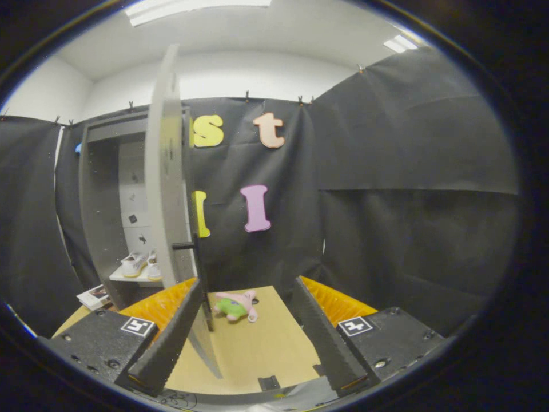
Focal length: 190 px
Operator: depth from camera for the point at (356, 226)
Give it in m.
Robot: 1.096 m.
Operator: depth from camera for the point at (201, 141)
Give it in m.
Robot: 1.055 m.
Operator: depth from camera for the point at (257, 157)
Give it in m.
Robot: 1.162 m.
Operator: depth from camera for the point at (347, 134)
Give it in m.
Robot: 1.026 m.
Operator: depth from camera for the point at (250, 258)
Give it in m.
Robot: 1.157 m.
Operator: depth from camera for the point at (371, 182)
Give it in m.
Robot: 0.929 m.
